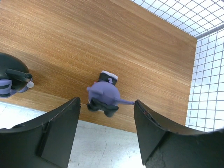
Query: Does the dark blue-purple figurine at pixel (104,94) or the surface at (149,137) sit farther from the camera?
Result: the dark blue-purple figurine at pixel (104,94)
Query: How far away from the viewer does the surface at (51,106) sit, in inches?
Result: 6 in
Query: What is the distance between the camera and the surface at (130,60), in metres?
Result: 0.20 m
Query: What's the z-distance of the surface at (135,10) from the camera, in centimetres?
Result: 21 cm
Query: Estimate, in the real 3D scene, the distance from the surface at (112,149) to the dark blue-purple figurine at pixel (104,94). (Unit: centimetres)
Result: 9 cm
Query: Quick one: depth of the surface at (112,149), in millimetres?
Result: 188 mm
